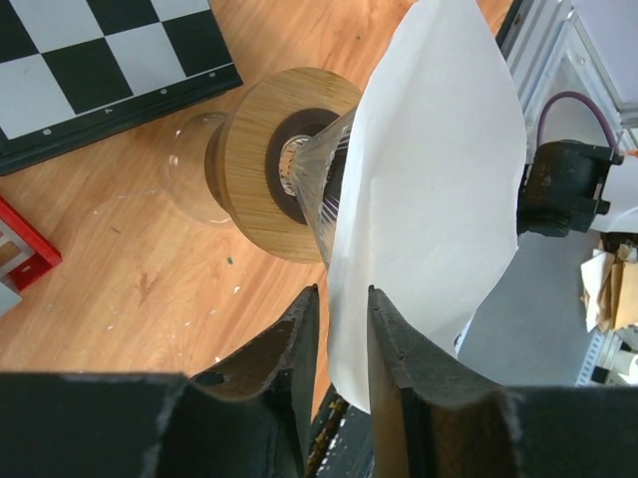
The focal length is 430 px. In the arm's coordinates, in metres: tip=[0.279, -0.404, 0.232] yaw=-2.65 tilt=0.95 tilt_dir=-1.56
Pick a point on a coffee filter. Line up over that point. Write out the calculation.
Coffee filter: pixel (425, 169)
Spot straight below the gripper: (185, 243)
Error right in the image ~ 0.019 m
Error up in the image ~ 0.042 m
Image right, in the arm's axes = (cos(yaw), sin(yaw)) = (cos(-2.65), sin(-2.65)) = (-0.882, -0.472)
Image up, in the arm's axes = (-sin(yaw), cos(yaw)) = (0.472, -0.882)
Move = error right * image right + error up * image up = 0.019 * (-0.882, -0.472) + 0.042 * (0.472, -0.882) = (0.003, -0.046) m
Target = tip + move = (0.279, -0.404) + (0.003, -0.046) = (0.282, -0.450) m
Length of the move = sqrt(0.003**2 + (-0.046)**2) = 0.046 m
Lined up already (within 0.02 m)? 0.046 >= 0.02, so no
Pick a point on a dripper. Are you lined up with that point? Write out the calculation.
Dripper: pixel (250, 149)
Spot straight below the gripper: (185, 243)
Error right in the image ~ -0.006 m (as if seen from straight overhead; perspective puts the point's pixel right of the landing spot)
Error up in the image ~ 0.055 m
Image right, in the arm's axes = (cos(yaw), sin(yaw)) = (cos(-2.65), sin(-2.65)) = (-0.882, -0.472)
Image up, in the arm's axes = (-sin(yaw), cos(yaw)) = (0.472, -0.882)
Move = error right * image right + error up * image up = -0.006 * (-0.882, -0.472) + 0.055 * (0.472, -0.882) = (0.031, -0.046) m
Target = tip + move = (0.279, -0.404) + (0.031, -0.046) = (0.310, -0.450) m
Length of the move = sqrt(0.031**2 + (-0.046)**2) = 0.055 m
Lined up (within 0.02 m)? 0.055 >= 0.02, so no
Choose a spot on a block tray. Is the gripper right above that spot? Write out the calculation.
Block tray: pixel (24, 244)
Spot straight below the gripper: (185, 243)
Error right in the image ~ -0.100 m
Error up in the image ~ 0.004 m
Image right, in the arm's axes = (cos(yaw), sin(yaw)) = (cos(-2.65), sin(-2.65)) = (-0.882, -0.472)
Image up, in the arm's axes = (-sin(yaw), cos(yaw)) = (0.472, -0.882)
Move = error right * image right + error up * image up = -0.100 * (-0.882, -0.472) + 0.004 * (0.472, -0.882) = (0.090, 0.044) m
Target = tip + move = (0.279, -0.404) + (0.090, 0.044) = (0.369, -0.360) m
Length of the move = sqrt(0.090**2 + 0.044**2) = 0.100 m
Lined up (within 0.02 m)? 0.100 >= 0.02, so no
